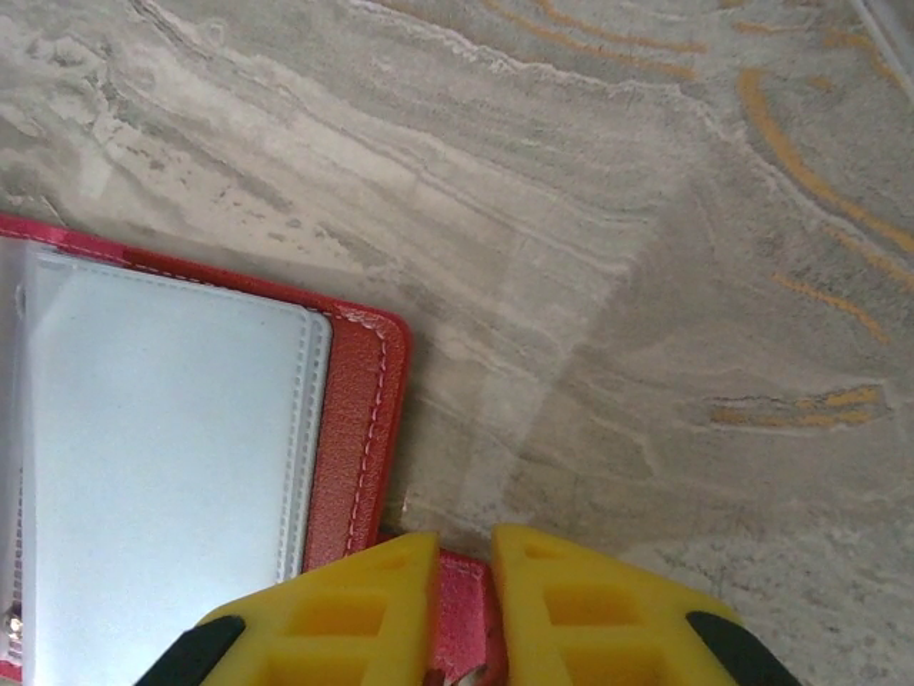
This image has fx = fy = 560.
Prompt: Scanning upward from the bottom edge of the image, which of the marble @ (630,213) or the wallet @ (202,415) do you hit last?
Response: the marble

Prompt: Would shifting the marble @ (630,213) a little to the left in the picture bring it closer to the wallet @ (202,415) there?
Response: yes

Prompt: Which side should I shove the marble @ (630,213) from, left or right, so it slides out of the frame across the more distant side edge?
Response: right

Prompt: Bucketing x into two bins where bin 0 is the left half, which does the wallet @ (202,415) fall in, column 1 or column 0?
Response: column 0

